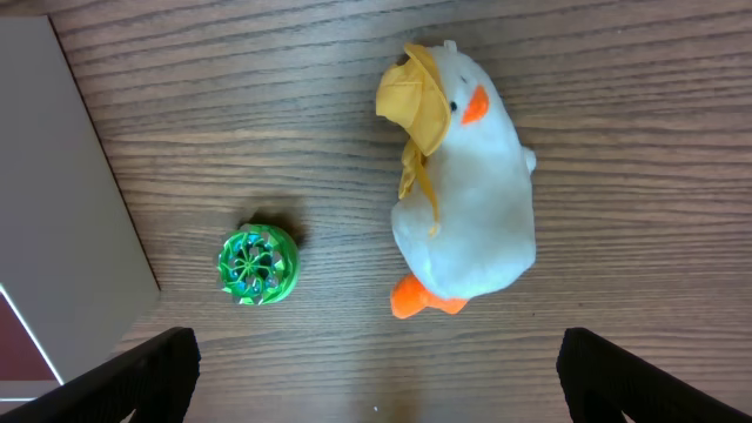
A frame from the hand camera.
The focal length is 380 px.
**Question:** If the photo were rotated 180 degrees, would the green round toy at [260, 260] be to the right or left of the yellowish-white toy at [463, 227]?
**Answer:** right

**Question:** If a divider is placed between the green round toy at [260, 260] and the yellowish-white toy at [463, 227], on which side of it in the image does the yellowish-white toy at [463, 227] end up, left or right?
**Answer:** right

